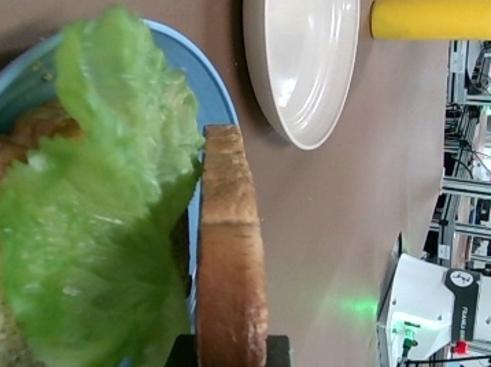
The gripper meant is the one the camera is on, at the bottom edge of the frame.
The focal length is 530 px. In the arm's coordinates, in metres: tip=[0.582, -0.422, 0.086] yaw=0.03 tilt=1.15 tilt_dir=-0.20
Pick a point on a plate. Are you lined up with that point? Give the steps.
Plate: pixel (22, 86)
Going straight down, the gripper lands at: (141, 337)
Offset right in the picture ≈ 0.003 m
Offset up in the picture ≈ 0.083 m
Picture right, in the arm's axes = (cos(yaw), sin(yaw)) = (cos(0.03), sin(0.03)) = (1.000, 0.030)
Picture up, in the arm's axes = (-sin(yaw), cos(yaw)) = (-0.030, 1.000)
Move = offset right × picture right + offset up × picture up = 0.003 × (1.000, 0.030) + 0.083 × (-0.030, 1.000) = (0.001, 0.083) m
New position = tip + move = (0.582, -0.422) + (0.001, 0.083) = (0.583, -0.339) m
Length of the move = √(0.001² + 0.083²) = 0.083 m
Lined up (within 0.02 m)? 0.083 ≥ 0.02, so no
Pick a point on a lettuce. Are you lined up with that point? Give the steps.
Lettuce: pixel (87, 214)
Going straight down, the gripper lands at: (141, 337)
Offset right in the picture ≈ -0.009 m
Offset up in the picture ≈ 0.047 m
Picture right, in the arm's axes = (cos(yaw), sin(yaw)) = (cos(0.03), sin(0.03)) = (1.000, 0.030)
Picture up, in the arm's axes = (-sin(yaw), cos(yaw)) = (-0.030, 1.000)
Move = offset right × picture right + offset up × picture up = -0.009 × (1.000, 0.030) + 0.047 × (-0.030, 1.000) = (-0.010, 0.047) m
New position = tip + move = (0.582, -0.422) + (-0.010, 0.047) = (0.572, -0.375) m
Length of the move = √((-0.010)² + 0.047²) = 0.048 m
Lined up (within 0.02 m)? 0.048 ≥ 0.02, so no
